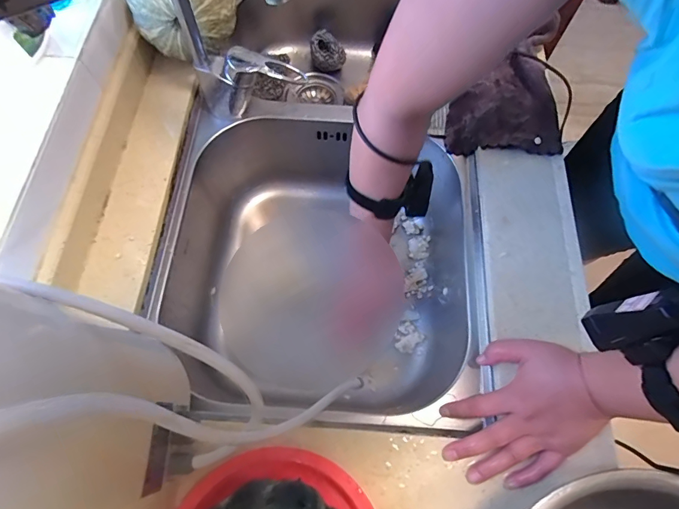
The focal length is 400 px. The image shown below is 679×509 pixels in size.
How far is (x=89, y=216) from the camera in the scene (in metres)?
0.49

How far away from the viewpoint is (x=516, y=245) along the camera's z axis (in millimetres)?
482

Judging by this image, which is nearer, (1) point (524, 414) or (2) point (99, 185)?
(1) point (524, 414)

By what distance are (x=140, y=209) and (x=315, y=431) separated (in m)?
0.34

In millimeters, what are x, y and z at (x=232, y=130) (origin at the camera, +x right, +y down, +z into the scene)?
(-159, -184, 588)

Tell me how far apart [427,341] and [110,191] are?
49.5 centimetres

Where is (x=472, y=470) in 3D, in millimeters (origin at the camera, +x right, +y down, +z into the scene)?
(129, 210, 386)

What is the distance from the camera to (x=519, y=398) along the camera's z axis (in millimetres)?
391

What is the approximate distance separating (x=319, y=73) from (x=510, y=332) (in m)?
0.59

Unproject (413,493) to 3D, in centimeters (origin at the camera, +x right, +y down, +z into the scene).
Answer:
(7.1, 23.1, 38.3)

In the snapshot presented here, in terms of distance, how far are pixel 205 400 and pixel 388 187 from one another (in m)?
0.32

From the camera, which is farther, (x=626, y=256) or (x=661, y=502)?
(x=626, y=256)

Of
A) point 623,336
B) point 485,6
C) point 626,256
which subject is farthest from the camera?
point 626,256

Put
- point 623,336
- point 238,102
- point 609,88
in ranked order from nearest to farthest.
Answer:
point 623,336
point 238,102
point 609,88

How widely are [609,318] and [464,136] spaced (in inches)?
12.91

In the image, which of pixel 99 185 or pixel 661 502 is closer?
pixel 661 502

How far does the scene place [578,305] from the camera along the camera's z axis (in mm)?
453

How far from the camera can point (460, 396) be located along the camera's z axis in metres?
0.44

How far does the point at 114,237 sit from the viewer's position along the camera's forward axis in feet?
1.58

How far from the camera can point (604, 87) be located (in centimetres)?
139.8

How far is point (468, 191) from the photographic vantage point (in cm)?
54.4

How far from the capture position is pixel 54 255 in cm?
42.8
